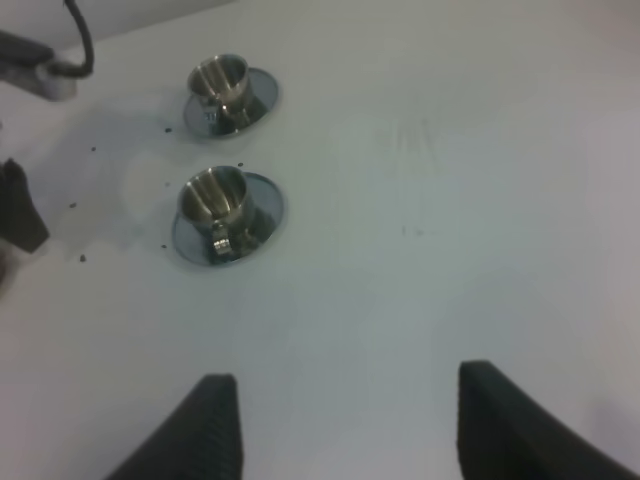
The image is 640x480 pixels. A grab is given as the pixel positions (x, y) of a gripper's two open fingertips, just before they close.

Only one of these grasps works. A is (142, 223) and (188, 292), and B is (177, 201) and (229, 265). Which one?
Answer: B

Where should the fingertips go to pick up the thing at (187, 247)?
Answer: [[170, 239], [262, 179]]

